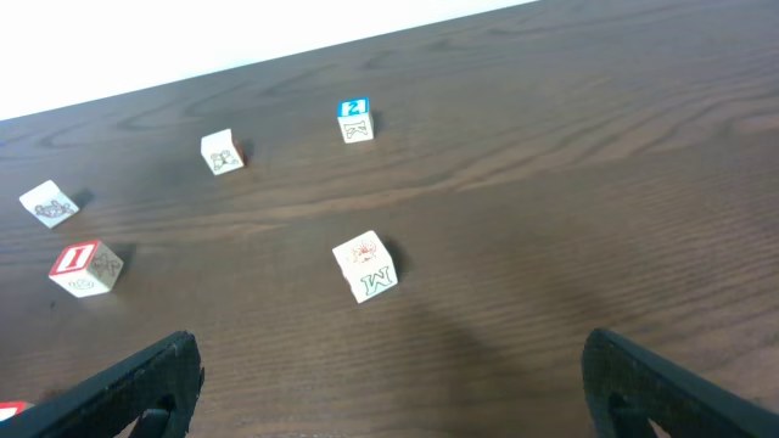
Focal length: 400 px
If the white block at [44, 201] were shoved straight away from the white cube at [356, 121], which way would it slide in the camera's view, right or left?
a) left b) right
a
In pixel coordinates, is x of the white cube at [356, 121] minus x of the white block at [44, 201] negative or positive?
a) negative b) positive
b
